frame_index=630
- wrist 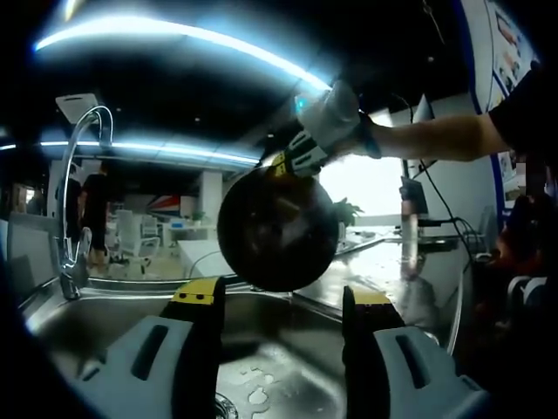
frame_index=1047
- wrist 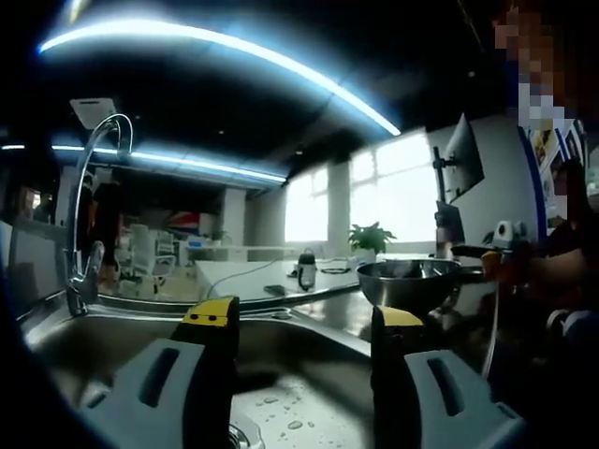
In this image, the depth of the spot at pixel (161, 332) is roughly 25.2cm.
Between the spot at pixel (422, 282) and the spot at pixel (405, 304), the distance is 5.0cm.
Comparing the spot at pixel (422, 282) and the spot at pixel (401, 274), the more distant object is the spot at pixel (401, 274).
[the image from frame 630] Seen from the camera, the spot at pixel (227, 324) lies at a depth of 28.4cm.
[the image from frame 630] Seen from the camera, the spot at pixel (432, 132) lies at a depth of 21.9cm.
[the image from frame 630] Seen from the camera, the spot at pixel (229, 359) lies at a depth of 27.9cm.
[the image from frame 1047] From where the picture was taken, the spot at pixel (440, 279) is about 25.3cm away.
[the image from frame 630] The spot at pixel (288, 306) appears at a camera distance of 30.0cm.
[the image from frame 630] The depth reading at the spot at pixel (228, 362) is 27.1cm.
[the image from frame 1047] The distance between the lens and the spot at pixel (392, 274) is 44.5cm.
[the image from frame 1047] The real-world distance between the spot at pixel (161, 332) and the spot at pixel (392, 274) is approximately 52.3cm.
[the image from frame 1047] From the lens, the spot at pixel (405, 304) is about 27.7cm away.
